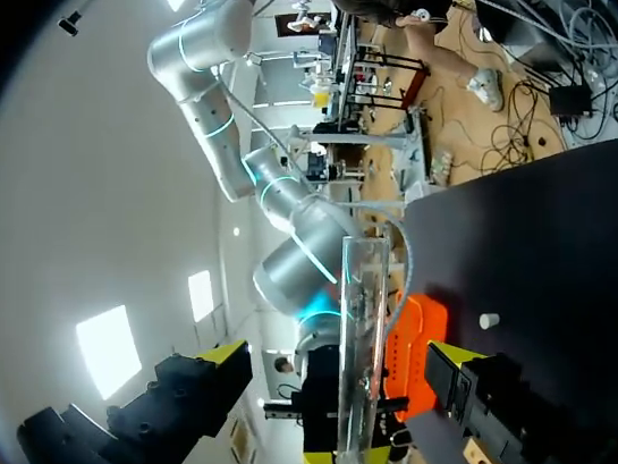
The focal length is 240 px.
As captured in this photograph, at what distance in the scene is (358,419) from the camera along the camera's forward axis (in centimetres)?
10.0

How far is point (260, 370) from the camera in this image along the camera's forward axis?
4.904 metres

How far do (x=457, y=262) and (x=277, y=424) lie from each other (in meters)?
6.194

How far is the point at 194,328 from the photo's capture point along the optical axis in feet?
8.750

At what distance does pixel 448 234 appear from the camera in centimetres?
41.9

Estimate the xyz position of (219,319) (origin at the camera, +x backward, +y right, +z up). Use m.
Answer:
(-3.476, -1.459, -1.344)

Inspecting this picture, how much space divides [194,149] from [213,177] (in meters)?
0.747

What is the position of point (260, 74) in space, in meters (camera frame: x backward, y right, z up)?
(-4.444, -1.168, 3.507)

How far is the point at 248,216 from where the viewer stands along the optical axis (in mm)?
5337

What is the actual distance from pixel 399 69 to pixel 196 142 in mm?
2809

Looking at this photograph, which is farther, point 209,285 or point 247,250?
point 247,250

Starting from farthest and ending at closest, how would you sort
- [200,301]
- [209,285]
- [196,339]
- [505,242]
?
[209,285]
[200,301]
[196,339]
[505,242]

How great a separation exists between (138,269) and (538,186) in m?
2.487

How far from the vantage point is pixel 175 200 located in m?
2.516

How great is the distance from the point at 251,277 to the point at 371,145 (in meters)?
3.636

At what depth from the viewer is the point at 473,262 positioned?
33.1cm

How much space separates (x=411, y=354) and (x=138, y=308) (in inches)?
88.34

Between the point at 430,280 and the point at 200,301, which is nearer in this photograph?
the point at 430,280

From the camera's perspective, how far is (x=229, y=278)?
3984mm

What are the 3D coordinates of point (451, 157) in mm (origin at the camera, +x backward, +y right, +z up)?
(-1517, 1044, 593)

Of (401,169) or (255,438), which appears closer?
(401,169)

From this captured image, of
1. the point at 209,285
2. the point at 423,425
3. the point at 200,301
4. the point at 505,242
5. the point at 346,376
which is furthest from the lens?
the point at 209,285

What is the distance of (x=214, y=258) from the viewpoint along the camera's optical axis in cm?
361.7
